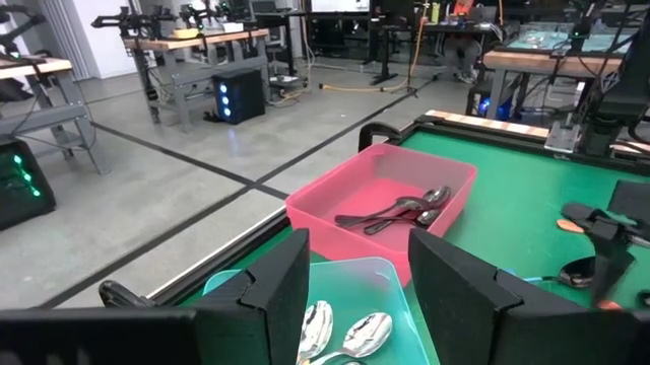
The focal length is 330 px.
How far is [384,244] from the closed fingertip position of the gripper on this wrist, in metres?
0.353

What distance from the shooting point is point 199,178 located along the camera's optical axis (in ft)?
7.400

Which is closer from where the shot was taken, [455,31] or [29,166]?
[29,166]

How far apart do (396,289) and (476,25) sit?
11.823 ft

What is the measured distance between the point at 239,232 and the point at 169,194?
2.239ft

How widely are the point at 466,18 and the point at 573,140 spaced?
11.036ft

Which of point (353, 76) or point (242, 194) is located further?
point (353, 76)

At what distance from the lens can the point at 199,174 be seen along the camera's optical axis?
2.314 m

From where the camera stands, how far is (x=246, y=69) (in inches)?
124.65

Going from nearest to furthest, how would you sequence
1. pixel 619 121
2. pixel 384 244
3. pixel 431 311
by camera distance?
1. pixel 431 311
2. pixel 384 244
3. pixel 619 121

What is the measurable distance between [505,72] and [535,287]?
211.3 cm

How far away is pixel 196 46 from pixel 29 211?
1749mm

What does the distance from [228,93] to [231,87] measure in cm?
6.2

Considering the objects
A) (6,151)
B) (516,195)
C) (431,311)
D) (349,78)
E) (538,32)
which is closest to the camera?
(431,311)

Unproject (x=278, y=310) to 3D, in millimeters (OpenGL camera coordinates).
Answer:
(-10, -25, -66)

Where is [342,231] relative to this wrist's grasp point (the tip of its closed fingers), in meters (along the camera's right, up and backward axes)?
(0.006, -0.034, -0.268)

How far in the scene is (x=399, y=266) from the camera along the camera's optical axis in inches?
13.93

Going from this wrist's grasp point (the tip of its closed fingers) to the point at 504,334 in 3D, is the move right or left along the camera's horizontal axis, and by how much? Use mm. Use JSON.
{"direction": "right", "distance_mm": 21}

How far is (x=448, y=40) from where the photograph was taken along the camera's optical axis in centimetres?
385.9

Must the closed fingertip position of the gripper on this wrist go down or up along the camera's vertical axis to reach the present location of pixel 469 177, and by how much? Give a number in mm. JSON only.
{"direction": "up", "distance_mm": 30}

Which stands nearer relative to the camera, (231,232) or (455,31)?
(231,232)

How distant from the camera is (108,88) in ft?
14.794

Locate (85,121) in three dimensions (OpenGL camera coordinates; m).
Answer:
(-1.673, 0.445, -2.244)

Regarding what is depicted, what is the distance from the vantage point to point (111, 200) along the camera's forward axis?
206.5cm

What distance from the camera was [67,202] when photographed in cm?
206.0

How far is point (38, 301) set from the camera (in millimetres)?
1391

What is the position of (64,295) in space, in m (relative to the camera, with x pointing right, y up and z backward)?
(-1.147, -0.479, -1.413)
